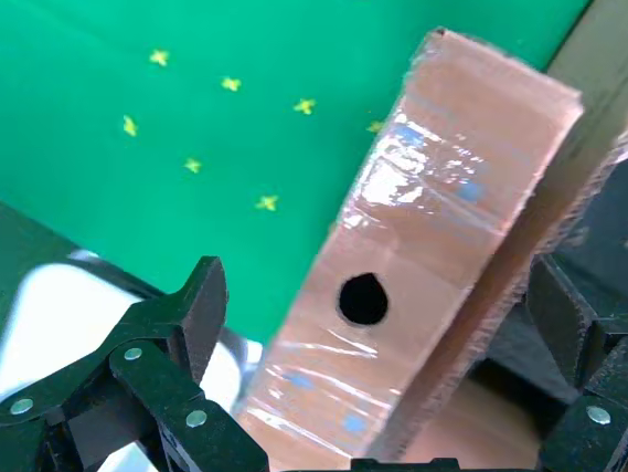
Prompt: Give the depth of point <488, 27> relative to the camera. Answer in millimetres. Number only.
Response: 373

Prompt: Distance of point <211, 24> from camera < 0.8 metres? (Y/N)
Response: Y.

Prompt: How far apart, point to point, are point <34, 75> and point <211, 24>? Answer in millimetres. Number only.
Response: 173

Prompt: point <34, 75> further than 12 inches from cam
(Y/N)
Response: Y.

